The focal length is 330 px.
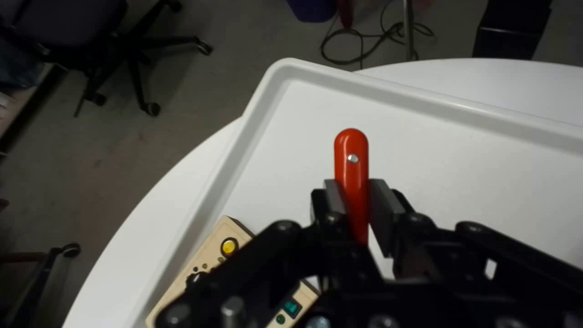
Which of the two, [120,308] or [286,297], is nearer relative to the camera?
[286,297]

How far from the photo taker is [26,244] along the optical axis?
5.930 feet

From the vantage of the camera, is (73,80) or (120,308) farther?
(73,80)

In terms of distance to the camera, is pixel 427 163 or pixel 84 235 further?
pixel 84 235

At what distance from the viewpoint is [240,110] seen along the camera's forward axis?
163.0cm

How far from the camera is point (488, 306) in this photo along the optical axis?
77mm

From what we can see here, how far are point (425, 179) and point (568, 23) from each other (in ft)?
4.439

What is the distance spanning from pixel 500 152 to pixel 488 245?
26.9 centimetres

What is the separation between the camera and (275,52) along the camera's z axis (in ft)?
5.570

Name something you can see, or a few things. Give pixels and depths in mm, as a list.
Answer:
- spoon [352, 160]: 162 mm

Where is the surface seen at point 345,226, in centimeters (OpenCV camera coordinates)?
(2.0, 2.3, 12.3)

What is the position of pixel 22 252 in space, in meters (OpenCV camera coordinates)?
(-1.329, 0.437, 1.655)

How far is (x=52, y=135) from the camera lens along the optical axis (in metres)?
2.087

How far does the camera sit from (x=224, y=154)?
0.424 m

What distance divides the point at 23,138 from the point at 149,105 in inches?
41.60

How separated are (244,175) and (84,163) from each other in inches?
71.39

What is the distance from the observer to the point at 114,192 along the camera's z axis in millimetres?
1709

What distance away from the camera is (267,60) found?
5.564ft
